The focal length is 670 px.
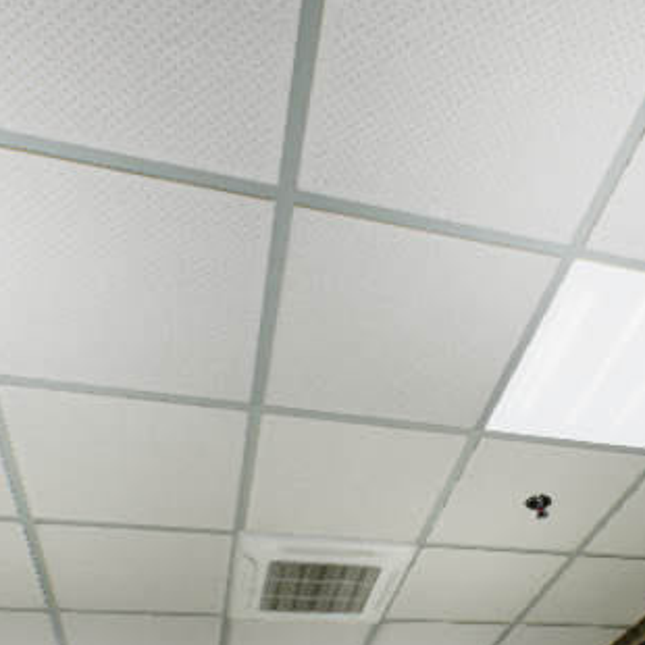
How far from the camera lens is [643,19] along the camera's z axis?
185 cm

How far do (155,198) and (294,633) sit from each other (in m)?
3.27

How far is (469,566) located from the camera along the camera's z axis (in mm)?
3791

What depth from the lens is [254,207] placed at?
7.40 feet

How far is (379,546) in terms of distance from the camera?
3.56 metres

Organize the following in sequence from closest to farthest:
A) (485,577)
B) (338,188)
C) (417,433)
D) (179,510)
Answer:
(338,188), (417,433), (179,510), (485,577)

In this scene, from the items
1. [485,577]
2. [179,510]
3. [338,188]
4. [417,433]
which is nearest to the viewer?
[338,188]

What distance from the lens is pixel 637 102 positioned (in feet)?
6.53

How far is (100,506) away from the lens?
3.34 meters

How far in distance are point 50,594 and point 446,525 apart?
2.33m

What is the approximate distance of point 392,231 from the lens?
7.54 ft

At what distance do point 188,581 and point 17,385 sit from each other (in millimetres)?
1673

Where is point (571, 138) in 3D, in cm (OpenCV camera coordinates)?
(77, -55, 207)

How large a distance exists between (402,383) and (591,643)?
11.2ft

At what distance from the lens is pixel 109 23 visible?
1942 millimetres

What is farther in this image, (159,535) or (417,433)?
(159,535)

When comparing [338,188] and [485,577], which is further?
[485,577]

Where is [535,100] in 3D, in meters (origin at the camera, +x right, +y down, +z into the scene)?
(0.63, -0.63, 2.00)

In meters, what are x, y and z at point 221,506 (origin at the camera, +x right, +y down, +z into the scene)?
(-0.49, 0.94, 3.34)

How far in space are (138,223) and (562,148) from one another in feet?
4.43

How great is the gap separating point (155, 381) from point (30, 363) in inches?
17.3

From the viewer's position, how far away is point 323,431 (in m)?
2.97
